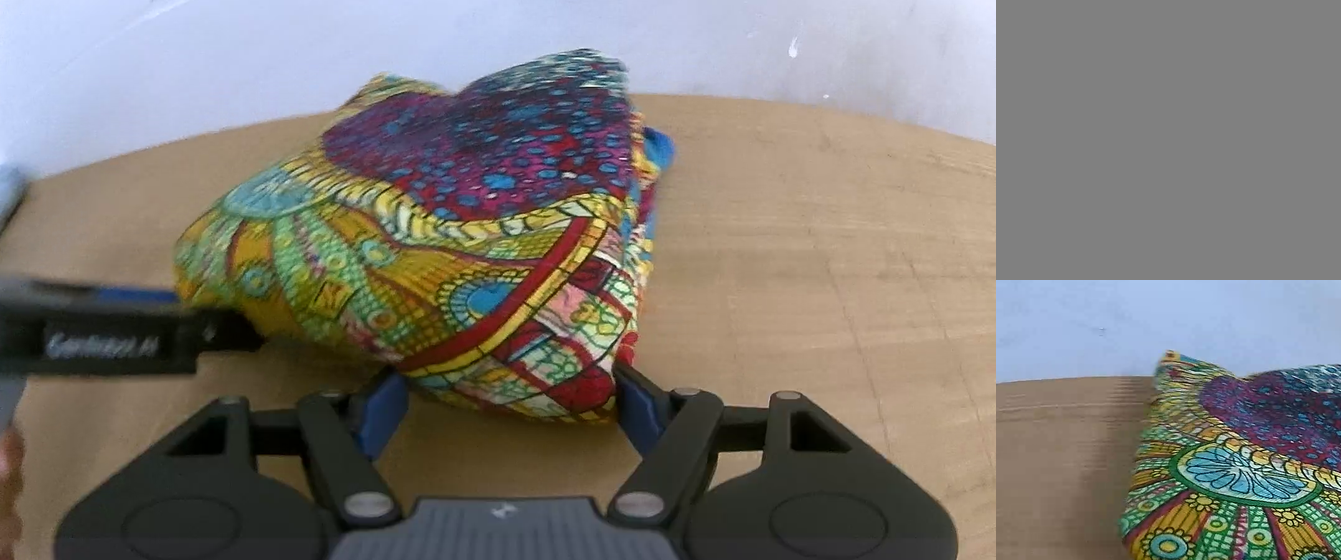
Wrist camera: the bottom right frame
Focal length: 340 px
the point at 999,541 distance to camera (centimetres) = 22.4
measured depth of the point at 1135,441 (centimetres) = 32.6
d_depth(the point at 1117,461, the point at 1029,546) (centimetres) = 7.8
